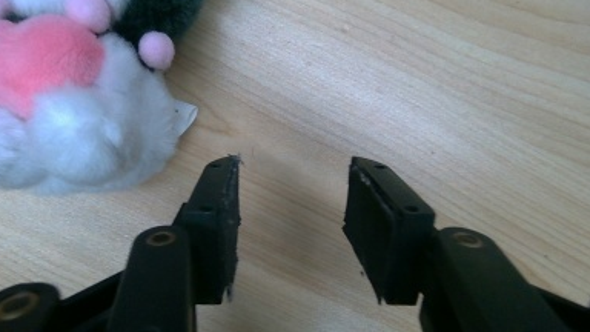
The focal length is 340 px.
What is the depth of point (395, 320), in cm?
12.9
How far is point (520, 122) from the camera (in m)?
0.136
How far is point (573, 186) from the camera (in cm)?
13.7
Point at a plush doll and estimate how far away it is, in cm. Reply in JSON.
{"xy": [71, 126], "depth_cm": 7.1}
